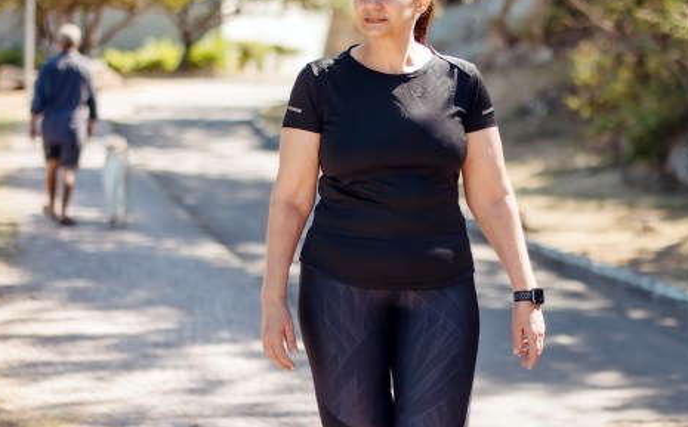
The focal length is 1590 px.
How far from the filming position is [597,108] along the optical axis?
22.5 m

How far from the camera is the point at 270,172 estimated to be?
22.4 metres

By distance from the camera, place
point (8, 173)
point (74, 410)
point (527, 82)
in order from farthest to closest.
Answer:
point (527, 82), point (8, 173), point (74, 410)

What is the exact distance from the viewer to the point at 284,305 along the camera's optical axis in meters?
4.48

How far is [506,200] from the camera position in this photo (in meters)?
4.51

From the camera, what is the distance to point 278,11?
54.4 m

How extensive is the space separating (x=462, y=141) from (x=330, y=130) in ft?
1.21

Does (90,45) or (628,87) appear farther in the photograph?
(90,45)

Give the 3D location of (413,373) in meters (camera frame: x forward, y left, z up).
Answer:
(4.37, -0.19, -0.44)

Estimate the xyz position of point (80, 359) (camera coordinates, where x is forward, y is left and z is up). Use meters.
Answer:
(8.88, 1.46, -0.81)

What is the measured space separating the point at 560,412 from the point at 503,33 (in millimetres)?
21776

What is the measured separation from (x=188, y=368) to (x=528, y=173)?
1343 centimetres

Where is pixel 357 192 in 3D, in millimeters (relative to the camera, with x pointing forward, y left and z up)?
(4322, -36, 56)

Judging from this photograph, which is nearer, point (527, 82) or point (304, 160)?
point (304, 160)

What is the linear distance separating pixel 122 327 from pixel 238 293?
1867 millimetres

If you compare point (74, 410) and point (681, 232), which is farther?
point (681, 232)

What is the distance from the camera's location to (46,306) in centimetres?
1061

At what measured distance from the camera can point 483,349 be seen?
10195 millimetres

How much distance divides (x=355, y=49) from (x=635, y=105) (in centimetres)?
1693

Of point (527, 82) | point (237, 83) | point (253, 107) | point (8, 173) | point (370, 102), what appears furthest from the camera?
point (237, 83)

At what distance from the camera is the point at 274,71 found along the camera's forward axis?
53.2 m

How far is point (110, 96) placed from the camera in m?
36.4

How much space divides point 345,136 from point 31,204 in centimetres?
1249
